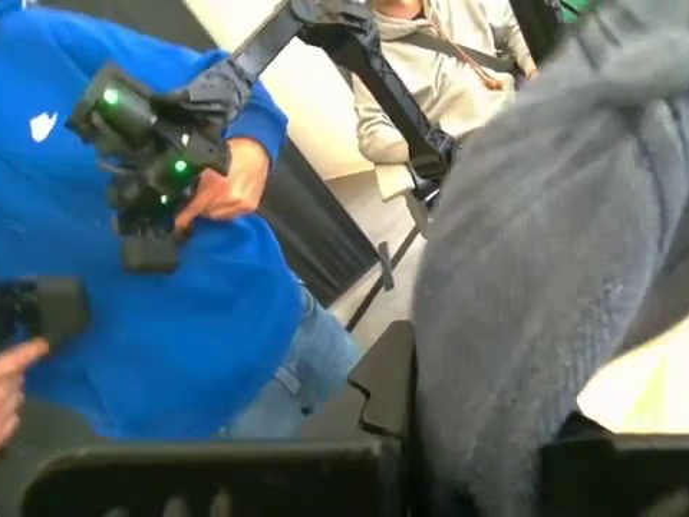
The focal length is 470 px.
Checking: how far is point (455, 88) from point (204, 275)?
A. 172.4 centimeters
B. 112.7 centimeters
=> B. 112.7 centimeters
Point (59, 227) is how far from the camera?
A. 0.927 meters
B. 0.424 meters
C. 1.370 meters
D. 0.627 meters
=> D. 0.627 meters
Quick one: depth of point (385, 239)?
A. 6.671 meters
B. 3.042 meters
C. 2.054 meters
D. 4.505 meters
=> B. 3.042 meters
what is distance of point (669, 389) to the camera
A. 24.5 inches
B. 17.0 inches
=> B. 17.0 inches
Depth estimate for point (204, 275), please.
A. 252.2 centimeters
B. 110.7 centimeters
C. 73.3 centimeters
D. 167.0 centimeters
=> C. 73.3 centimeters
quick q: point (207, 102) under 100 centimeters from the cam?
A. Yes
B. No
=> A. Yes
